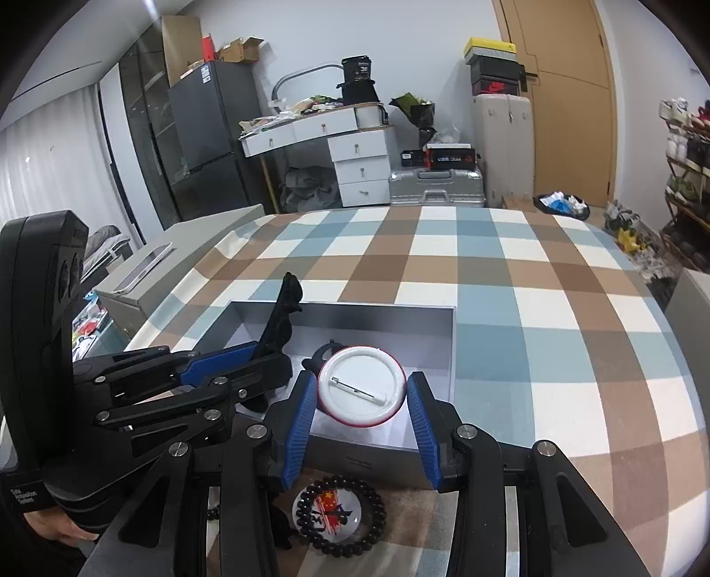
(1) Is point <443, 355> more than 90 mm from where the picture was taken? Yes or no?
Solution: yes
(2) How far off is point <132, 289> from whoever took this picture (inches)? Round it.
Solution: Looking through the camera, point <132, 289> is about 14 in away.
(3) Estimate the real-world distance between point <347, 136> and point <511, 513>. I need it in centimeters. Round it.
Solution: The distance separating point <347, 136> and point <511, 513> is roughly 166 cm.
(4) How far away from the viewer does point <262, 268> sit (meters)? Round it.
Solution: From where the picture was taken, point <262, 268> is about 0.40 m away.
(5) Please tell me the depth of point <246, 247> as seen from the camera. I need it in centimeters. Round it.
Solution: Along the camera's viewing axis, point <246, 247> is 48 cm out.
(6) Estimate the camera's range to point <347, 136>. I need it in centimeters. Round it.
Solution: The estimated depth of point <347, 136> from the camera is 134 cm.
